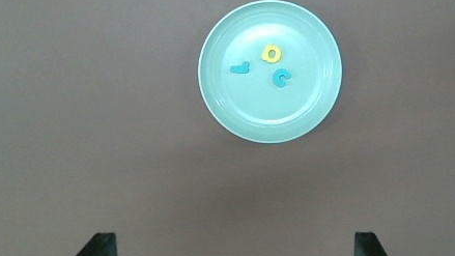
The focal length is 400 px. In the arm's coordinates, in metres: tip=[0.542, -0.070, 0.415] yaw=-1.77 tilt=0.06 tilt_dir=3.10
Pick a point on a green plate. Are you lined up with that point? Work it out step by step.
Green plate: at (266, 101)
Spot straight below the gripper: (252, 91)
Gap right in the image ≈ 0.020 m
Gap up in the image ≈ -0.013 m
Image right, in the arm's axes = (cos(yaw), sin(yaw)) = (cos(-1.77), sin(-1.77)) = (-0.198, -0.980)
Image up, in the arm's axes = (-sin(yaw), cos(yaw)) = (0.980, -0.198)
Move = gap right * image right + gap up * image up = 0.020 * (-0.198, -0.980) + (-0.013) * (0.980, -0.198) = (-0.017, -0.017) m
Goal = tip + move = (0.542, -0.070) + (-0.017, -0.017) = (0.525, -0.087) m
Distance to move = sqrt((-0.017)^2 + (-0.017)^2) = 0.024 m
Lined up (within 0.02 m)? 0.024 >= 0.02, so no
